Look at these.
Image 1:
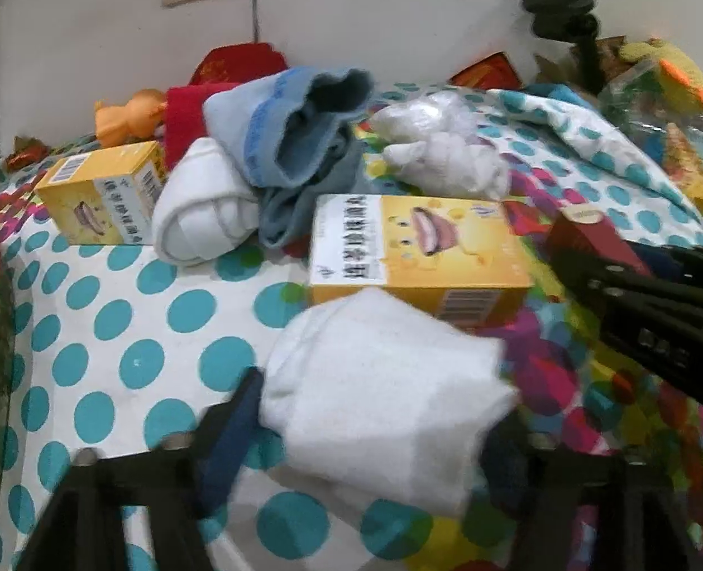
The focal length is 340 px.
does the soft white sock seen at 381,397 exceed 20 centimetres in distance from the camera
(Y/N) N
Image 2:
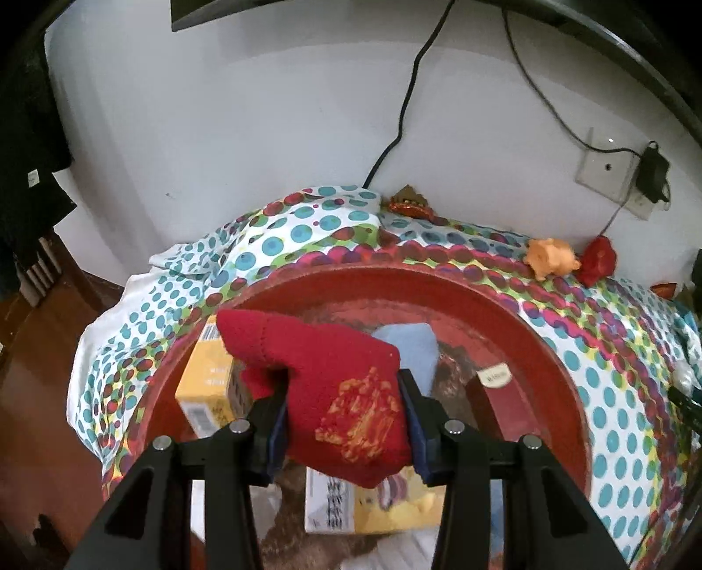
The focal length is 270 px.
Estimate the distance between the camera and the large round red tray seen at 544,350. 17.4 centimetres
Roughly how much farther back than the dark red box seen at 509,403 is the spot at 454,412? 2.7 centimetres
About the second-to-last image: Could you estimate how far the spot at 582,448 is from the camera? 10.6 centimetres
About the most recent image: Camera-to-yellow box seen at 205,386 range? 11.9 centimetres
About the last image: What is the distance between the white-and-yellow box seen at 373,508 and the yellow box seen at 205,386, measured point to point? 11.4 centimetres
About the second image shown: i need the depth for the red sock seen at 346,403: 8.5 centimetres
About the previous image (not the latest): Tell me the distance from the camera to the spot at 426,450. 7.9 centimetres
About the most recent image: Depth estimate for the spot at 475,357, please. 21.4 centimetres
